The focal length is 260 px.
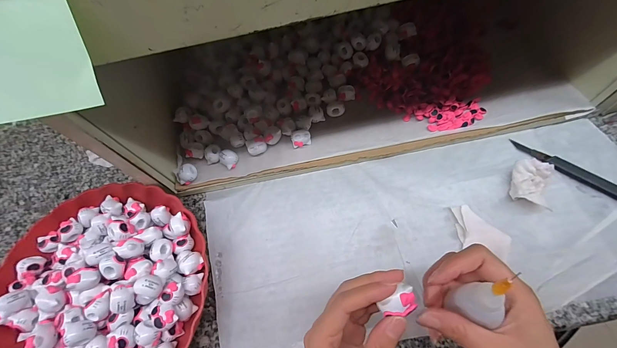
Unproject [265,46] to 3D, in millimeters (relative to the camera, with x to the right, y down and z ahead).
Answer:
(-67, -199, 414)

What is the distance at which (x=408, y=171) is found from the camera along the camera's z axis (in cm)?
34.6

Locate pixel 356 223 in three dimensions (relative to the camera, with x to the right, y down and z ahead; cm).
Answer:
(5.8, 6.1, 32.1)

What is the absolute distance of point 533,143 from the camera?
1.138ft

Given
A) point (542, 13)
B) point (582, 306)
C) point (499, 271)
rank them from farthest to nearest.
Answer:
1. point (542, 13)
2. point (582, 306)
3. point (499, 271)

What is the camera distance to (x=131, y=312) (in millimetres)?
282

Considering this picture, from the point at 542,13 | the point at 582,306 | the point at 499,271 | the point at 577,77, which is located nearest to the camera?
the point at 499,271

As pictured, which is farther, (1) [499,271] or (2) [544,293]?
(2) [544,293]

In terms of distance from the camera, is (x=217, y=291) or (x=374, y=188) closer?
(x=217, y=291)

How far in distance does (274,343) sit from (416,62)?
0.404 metres

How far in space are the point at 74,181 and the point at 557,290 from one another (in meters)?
0.652

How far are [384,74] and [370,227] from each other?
22.2 centimetres

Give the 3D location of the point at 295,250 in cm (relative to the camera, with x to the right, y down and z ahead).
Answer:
(-1.6, 9.2, 31.6)

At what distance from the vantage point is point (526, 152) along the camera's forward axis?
340 millimetres

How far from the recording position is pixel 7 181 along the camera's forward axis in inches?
17.34

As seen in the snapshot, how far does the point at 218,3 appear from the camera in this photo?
15.6cm

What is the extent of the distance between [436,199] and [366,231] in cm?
9.6

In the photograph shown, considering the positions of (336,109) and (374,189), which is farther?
(336,109)

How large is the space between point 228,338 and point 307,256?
120 mm

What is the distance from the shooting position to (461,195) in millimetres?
322

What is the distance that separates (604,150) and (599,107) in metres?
0.057

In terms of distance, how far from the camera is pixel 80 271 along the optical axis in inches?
10.90

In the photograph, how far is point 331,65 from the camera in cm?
41.1
